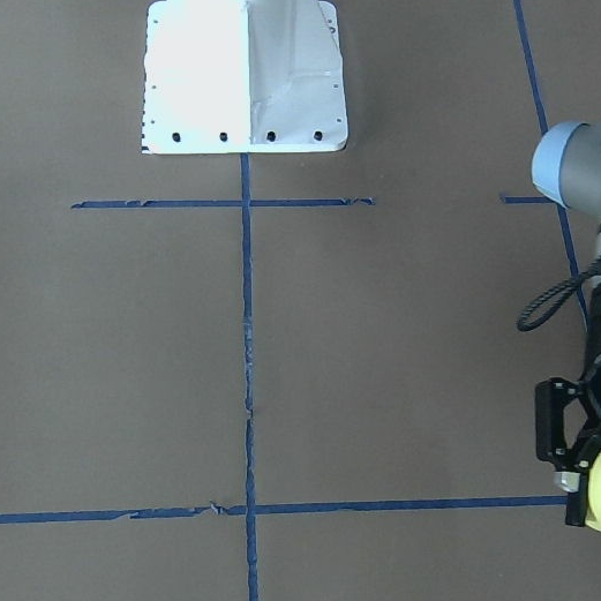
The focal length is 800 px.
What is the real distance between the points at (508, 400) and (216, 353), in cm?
33.6
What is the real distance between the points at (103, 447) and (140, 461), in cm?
4.3
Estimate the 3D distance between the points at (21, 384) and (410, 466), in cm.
43.8
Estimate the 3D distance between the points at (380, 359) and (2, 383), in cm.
42.4
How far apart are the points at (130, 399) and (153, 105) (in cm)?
41.4
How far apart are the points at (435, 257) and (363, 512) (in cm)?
33.8
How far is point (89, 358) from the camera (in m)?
0.90
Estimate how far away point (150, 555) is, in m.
0.81
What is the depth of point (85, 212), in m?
0.98
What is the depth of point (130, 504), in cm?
83.1
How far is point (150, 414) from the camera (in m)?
0.88
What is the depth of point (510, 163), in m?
1.05
